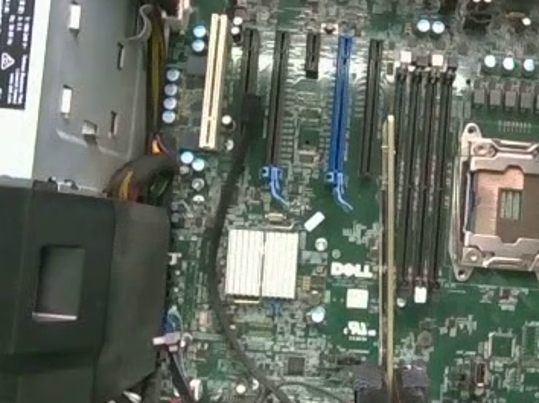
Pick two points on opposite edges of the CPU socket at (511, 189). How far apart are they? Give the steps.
Actual size ≈ 8.3 cm
Opposite edges: (506, 269), (515, 141)
Size in pixels = √((515 − 506)² + (269 − 141)²) = 128 px
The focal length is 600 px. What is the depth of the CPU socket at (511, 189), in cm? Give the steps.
Distance = focal length × actual size ÷ size in pixels = 600 × 8.3 ÷ 128 = 38.9 cm
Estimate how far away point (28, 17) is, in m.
0.24
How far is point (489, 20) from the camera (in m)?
0.39
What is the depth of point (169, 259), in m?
0.38
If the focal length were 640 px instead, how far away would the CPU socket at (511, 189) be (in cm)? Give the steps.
Distance = focal length × actual size ÷ size in pixels = 640 × 8.3 ÷ 128 = 41.5 cm
